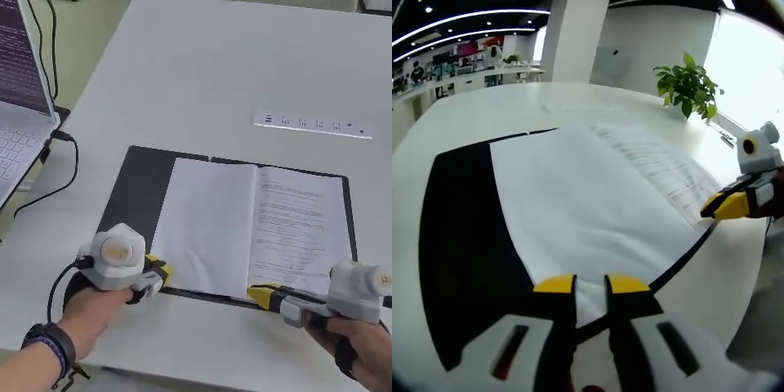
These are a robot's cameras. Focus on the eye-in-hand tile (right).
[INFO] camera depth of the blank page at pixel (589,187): 20.9 centimeters.
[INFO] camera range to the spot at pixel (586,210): 18.2 centimeters.
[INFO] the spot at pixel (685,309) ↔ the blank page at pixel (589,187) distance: 17.5 centimeters.
